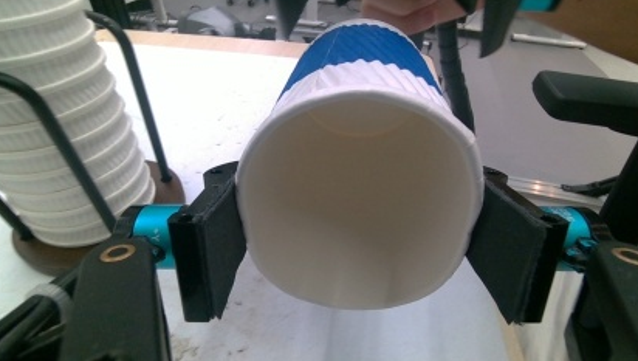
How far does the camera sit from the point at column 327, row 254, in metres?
0.090 m.
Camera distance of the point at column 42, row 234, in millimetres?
206 mm.
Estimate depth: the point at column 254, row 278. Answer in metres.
0.213 m.
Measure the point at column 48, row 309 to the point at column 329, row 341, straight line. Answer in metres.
0.151 m.
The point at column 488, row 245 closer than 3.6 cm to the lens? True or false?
False.
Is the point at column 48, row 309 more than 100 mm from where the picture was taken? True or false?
False.
